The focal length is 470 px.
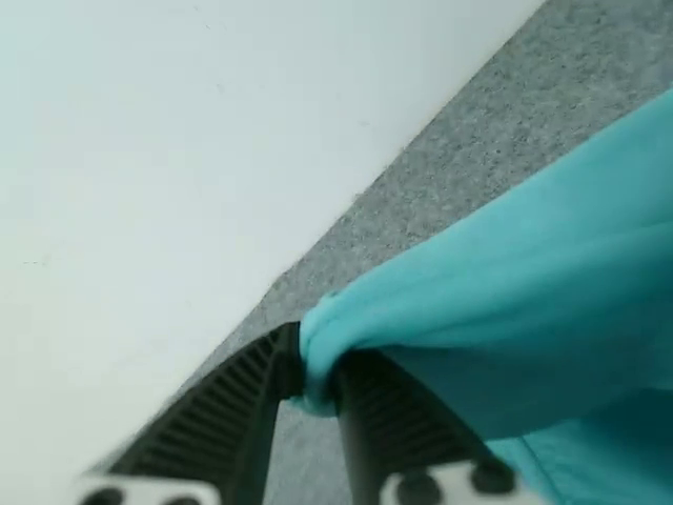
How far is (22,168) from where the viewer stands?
0.348 meters

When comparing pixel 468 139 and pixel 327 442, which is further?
pixel 468 139

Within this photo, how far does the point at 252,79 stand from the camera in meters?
0.364

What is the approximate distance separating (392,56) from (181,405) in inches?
14.02

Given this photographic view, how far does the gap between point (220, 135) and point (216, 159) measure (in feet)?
0.068

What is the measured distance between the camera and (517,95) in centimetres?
36.4

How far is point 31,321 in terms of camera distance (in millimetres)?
414

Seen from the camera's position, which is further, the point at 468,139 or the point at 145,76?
the point at 468,139

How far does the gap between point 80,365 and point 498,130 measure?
1.407 ft

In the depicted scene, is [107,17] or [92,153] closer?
[107,17]

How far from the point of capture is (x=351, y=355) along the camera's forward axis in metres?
0.122

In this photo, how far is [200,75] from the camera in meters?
0.352

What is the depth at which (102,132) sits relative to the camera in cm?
35.2

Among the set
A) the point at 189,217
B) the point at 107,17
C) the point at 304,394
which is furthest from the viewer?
the point at 189,217

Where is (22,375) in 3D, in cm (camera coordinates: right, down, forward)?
(-28.9, 11.2, 44.0)

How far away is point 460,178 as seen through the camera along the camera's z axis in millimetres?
366

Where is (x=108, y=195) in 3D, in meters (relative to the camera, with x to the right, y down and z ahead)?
(-0.179, -0.046, 0.377)

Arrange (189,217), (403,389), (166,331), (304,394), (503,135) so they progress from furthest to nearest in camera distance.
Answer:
(166,331) → (189,217) → (503,135) → (304,394) → (403,389)

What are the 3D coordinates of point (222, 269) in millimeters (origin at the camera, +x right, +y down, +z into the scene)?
(-106, 15, 447)

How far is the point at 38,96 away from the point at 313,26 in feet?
0.658

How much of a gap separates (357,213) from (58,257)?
0.834ft

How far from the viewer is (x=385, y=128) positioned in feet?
1.363

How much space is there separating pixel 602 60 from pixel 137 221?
0.369 metres
